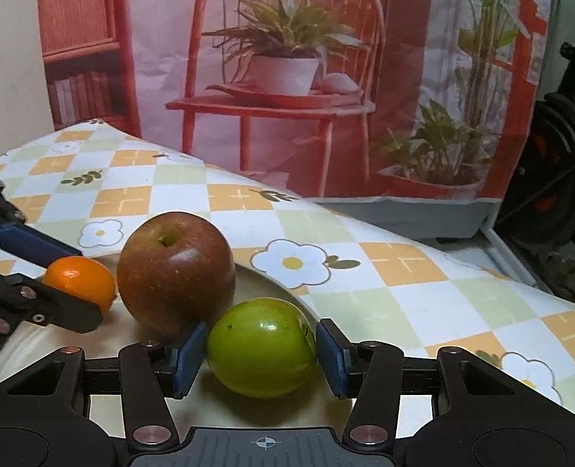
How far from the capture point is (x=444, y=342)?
205 millimetres

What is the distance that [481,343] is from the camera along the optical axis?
0.670 ft

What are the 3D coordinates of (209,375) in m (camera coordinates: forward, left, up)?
(0.168, 0.038, -0.070)

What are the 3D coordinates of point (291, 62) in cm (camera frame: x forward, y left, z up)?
(72.2, -1.3, 36.1)

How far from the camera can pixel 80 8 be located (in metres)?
0.559

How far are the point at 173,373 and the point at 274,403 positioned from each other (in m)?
0.082

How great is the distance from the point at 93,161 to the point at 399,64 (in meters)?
0.681

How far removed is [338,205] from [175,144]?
1.431ft

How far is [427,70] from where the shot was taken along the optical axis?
2.527 ft

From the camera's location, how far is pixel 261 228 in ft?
0.974

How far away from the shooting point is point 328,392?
159 millimetres

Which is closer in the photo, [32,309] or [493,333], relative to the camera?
[32,309]

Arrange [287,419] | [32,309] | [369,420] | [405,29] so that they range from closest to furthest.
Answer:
1. [369,420]
2. [32,309]
3. [287,419]
4. [405,29]

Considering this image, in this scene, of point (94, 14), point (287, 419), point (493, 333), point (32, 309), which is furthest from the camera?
point (94, 14)

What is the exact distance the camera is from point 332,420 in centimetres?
14.5

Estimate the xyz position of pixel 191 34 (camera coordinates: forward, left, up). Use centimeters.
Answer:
(65.1, 18.7, 40.4)

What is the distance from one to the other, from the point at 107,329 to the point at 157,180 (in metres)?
0.203

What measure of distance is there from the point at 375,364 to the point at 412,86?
847 millimetres

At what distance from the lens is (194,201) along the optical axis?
12.83 inches

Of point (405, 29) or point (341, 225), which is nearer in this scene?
point (341, 225)

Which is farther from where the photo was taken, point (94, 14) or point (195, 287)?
point (94, 14)

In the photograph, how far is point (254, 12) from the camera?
64.7 cm

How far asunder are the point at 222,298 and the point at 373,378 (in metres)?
0.105
